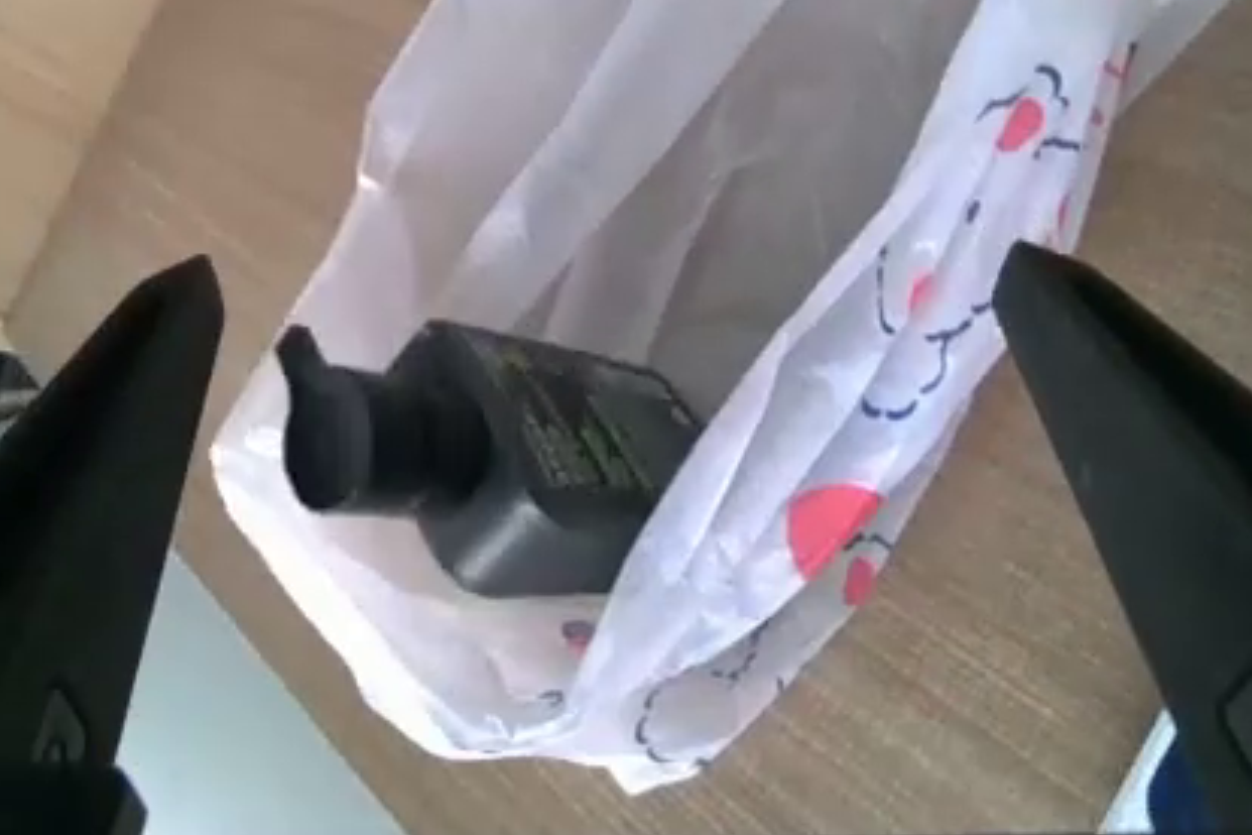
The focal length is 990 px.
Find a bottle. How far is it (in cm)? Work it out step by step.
Pixel: (515, 440)
Opposite edges: (444, 567), (502, 338)
Size in the image = √((502 - 444)² + (567 - 338)²) = 236 px
Actual size ≈ 5.4 cm
Distance = focal length · actual size / size in the image = 990 · 5.4 / 236 = 22.7 cm
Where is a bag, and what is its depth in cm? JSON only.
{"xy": [805, 19], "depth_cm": 30.3}
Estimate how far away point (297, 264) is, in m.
0.44
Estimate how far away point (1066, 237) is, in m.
0.22
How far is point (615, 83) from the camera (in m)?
0.32
